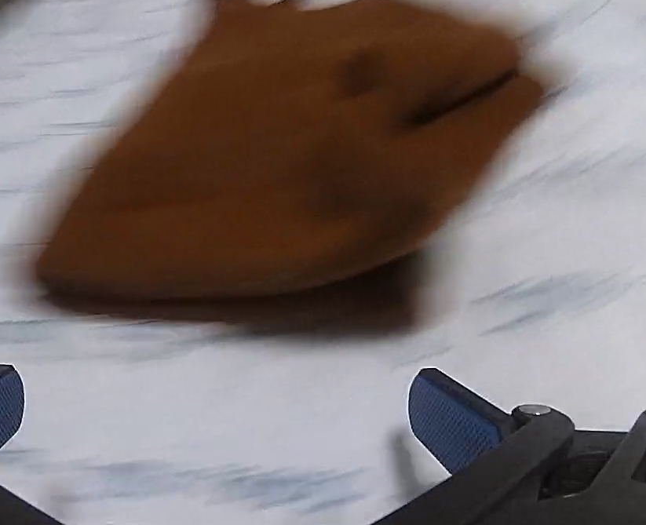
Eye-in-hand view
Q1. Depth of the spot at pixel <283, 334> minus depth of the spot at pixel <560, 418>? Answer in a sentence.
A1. The offset in depth of the spot at pixel <283, 334> relative to the spot at pixel <560, 418> is 13.3 centimetres.

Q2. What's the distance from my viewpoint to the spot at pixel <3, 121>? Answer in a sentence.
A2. Along the camera's viewing axis, the spot at pixel <3, 121> is 45.4 centimetres out.

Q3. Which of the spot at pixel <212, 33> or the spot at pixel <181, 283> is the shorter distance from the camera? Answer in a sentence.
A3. The nearer to the camera, of the spot at pixel <212, 33> and the spot at pixel <181, 283>, is the spot at pixel <181, 283>.

